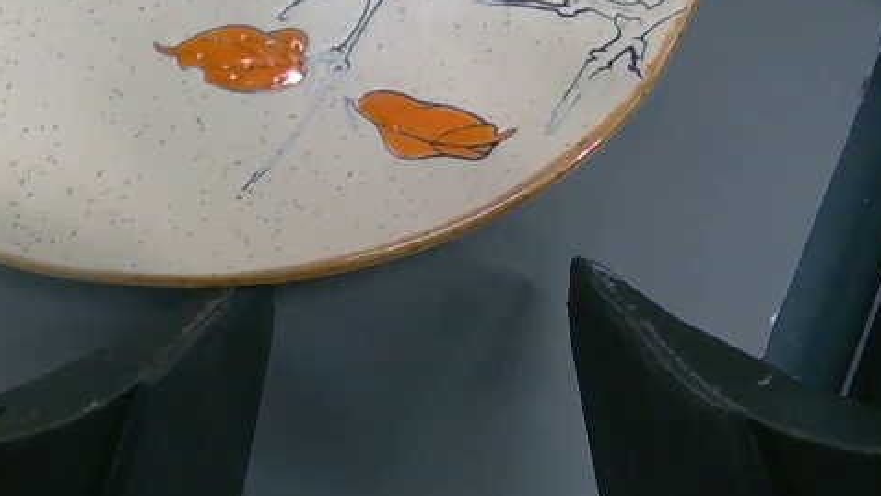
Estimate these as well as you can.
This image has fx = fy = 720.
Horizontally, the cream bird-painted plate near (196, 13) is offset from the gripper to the left.
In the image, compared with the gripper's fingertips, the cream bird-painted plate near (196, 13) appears higher.
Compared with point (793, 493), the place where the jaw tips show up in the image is higher.
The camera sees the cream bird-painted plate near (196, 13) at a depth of 14 cm.
